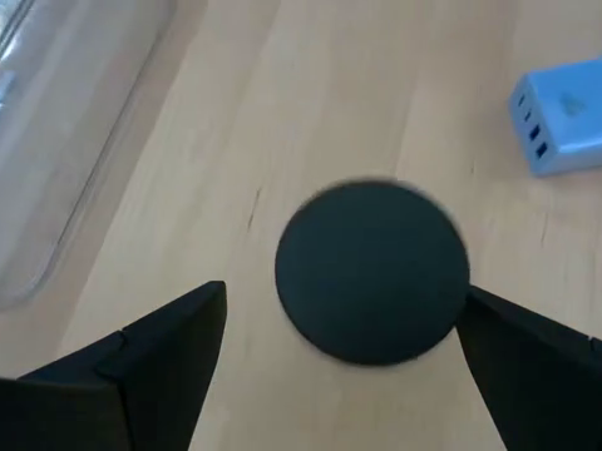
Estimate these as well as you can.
1. Is the black round cap seen at (374,269)'s pixel column index in the image higher than the lavender-blue cube seen at (596,117)'s?
no
2. If a background remover erased everything farther away than the nearer of the lavender-blue cube seen at (596,117) and the black round cap seen at (374,269), would the lavender-blue cube seen at (596,117) be erased?
yes
3. If only the left half of the picture were blacked out, would the lavender-blue cube seen at (596,117) be mostly blacked out too?
no
4. If objects in the photo were listed from top to bottom, which of the black round cap seen at (374,269) or the lavender-blue cube seen at (596,117) would come earlier?
the lavender-blue cube
5. Cutting a taut straight cable from the camera to each object, which object, the black round cap seen at (374,269) or the lavender-blue cube seen at (596,117), gets the shorter cable?
the black round cap
